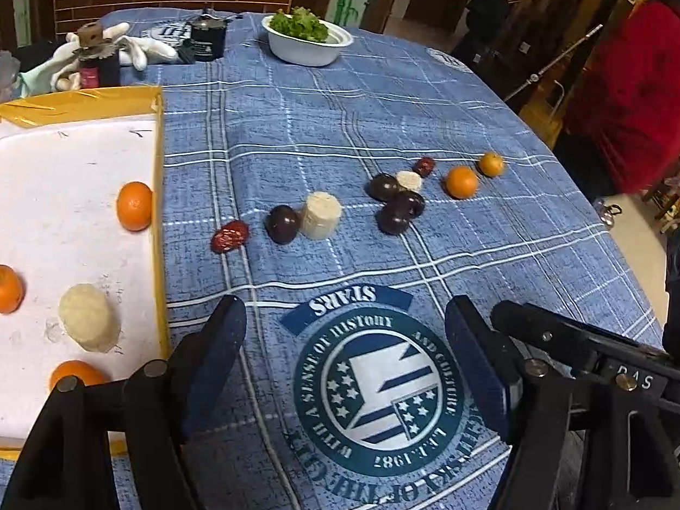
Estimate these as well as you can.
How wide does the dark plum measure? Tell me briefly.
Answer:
I'd say 2.8 cm.
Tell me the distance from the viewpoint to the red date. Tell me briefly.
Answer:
Close to 22.7 cm.
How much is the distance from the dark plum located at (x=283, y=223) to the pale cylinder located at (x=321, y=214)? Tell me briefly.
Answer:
roughly 2.9 cm
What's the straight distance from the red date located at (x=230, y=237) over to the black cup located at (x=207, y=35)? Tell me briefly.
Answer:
Straight line: 34.2 cm.
